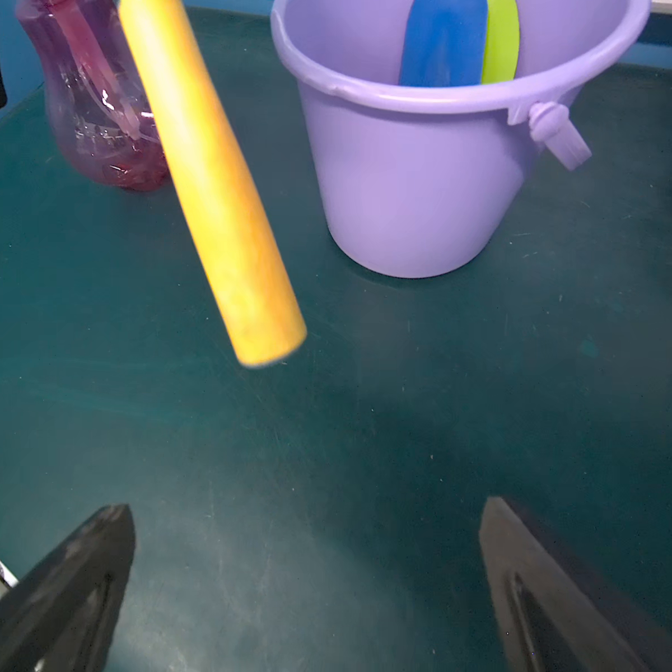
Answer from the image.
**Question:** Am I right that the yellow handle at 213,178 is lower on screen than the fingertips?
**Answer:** no

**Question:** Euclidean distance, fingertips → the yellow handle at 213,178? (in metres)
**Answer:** 0.098 m

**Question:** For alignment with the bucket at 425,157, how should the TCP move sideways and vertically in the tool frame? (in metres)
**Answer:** 0.072 m to the right, 0.068 m up

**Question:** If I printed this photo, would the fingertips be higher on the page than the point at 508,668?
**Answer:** yes

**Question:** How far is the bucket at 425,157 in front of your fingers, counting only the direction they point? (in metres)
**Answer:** 0.173 m

